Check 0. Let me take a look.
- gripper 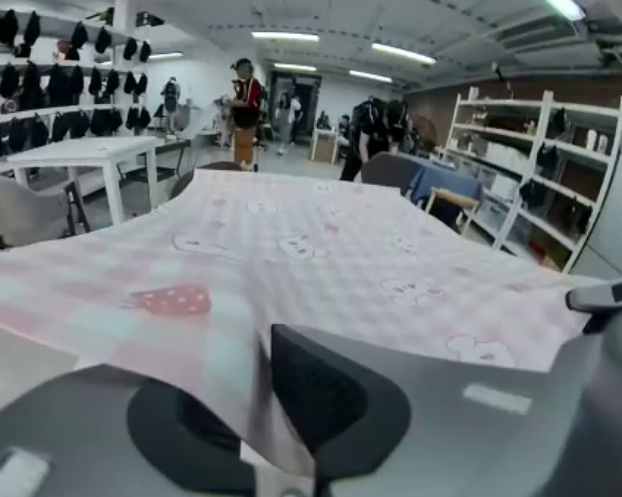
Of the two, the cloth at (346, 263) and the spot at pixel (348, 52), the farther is the spot at pixel (348, 52).
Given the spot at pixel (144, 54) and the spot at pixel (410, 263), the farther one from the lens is the spot at pixel (144, 54).
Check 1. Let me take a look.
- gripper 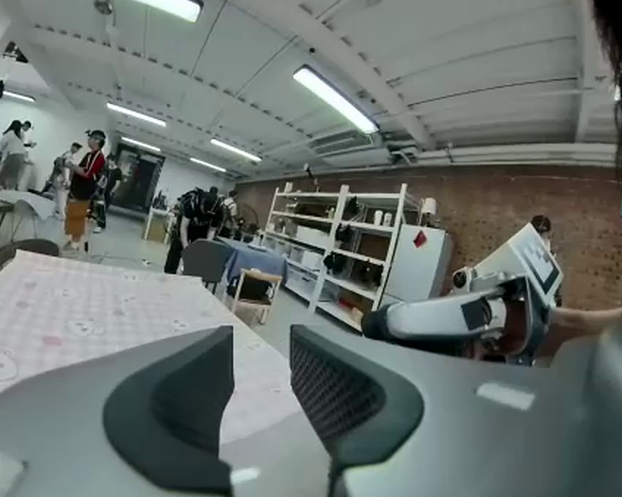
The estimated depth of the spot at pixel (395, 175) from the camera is 3.48m.
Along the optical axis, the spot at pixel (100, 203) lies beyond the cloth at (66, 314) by 1.76m.
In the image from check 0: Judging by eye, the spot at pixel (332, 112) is 5.49m from the camera.
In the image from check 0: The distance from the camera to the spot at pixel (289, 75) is 4.99m.
